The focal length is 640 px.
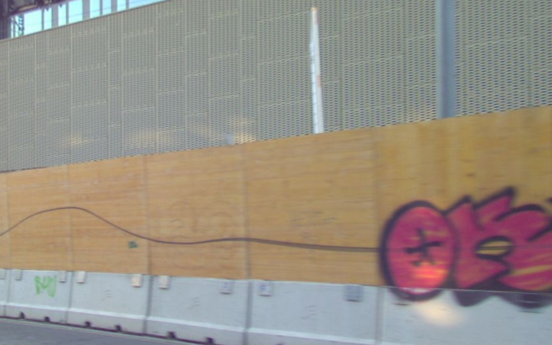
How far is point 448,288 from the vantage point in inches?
318

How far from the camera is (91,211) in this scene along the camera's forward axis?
11320 mm

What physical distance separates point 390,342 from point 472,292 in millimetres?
1136

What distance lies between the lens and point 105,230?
11.1 meters

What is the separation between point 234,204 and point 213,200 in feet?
1.31

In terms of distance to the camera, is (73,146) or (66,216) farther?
(73,146)

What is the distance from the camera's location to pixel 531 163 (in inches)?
304

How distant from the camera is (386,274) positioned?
8.43 metres

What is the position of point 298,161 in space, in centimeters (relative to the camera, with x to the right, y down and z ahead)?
(29, -15, 917)

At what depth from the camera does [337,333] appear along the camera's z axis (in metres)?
8.66

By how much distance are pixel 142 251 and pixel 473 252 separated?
5.24m

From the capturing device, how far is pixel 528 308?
25.0ft

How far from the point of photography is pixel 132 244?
10763 millimetres

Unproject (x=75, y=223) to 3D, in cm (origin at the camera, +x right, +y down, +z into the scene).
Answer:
(-373, 91, 1151)

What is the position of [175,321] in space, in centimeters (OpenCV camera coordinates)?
(-160, 233, 1007)

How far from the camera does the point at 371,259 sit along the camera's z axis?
340 inches

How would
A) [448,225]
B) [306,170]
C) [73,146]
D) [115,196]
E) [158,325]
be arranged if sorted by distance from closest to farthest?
[448,225]
[306,170]
[158,325]
[115,196]
[73,146]

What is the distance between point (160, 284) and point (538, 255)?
5580mm

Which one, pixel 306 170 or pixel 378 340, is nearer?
pixel 378 340

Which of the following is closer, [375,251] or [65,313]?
[375,251]

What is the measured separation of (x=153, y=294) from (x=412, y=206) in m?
4.53

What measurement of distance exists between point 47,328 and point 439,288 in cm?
717

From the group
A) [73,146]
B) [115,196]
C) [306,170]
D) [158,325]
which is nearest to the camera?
[306,170]
